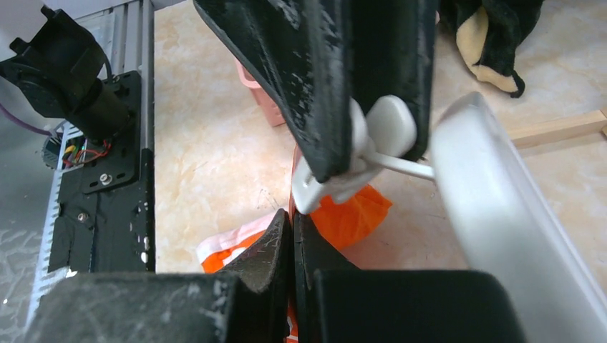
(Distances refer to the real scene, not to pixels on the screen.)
The point at (x=522, y=126) lies at a distance from the point at (x=230, y=123) of about 0.334m.
The range from the camera to the point at (x=268, y=243) is 0.100m.
From the viewpoint of this photo, the point at (x=233, y=271) is 0.077m away.
